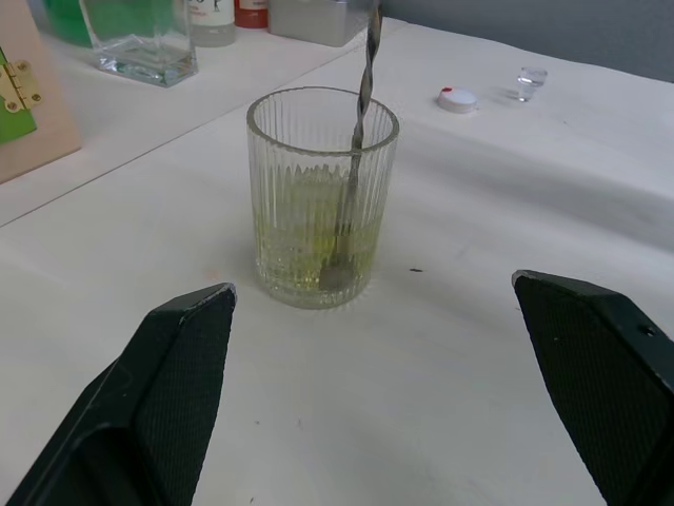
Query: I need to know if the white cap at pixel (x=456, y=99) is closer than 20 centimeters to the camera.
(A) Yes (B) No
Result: (B) No
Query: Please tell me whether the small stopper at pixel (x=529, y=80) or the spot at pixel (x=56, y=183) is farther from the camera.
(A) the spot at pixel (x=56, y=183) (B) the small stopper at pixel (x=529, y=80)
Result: (B) the small stopper at pixel (x=529, y=80)
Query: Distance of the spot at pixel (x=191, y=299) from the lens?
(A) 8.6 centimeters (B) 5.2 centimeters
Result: (A) 8.6 centimeters
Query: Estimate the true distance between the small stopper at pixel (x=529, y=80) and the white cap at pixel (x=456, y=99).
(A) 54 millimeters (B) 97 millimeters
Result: (B) 97 millimeters
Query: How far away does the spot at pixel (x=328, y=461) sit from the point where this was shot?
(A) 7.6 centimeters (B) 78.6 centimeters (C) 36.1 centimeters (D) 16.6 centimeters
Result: (D) 16.6 centimeters
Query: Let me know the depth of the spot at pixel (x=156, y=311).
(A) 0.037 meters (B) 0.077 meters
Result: (B) 0.077 meters
